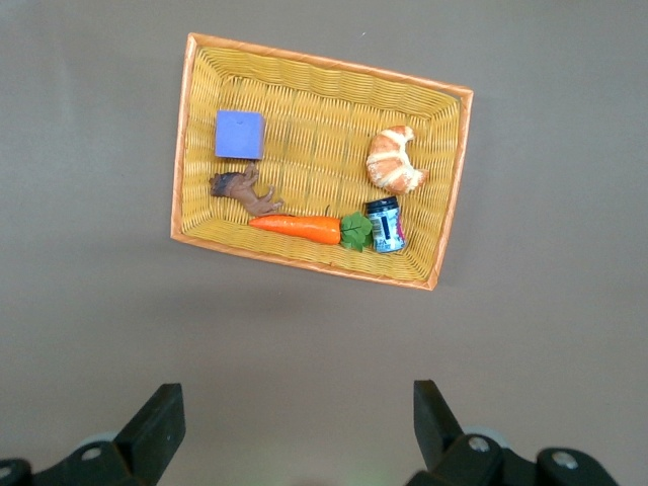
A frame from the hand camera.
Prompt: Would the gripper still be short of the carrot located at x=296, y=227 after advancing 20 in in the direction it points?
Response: Nope.

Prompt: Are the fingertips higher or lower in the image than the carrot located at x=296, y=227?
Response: Lower.

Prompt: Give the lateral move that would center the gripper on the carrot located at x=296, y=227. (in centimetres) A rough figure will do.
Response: 3 cm to the left.

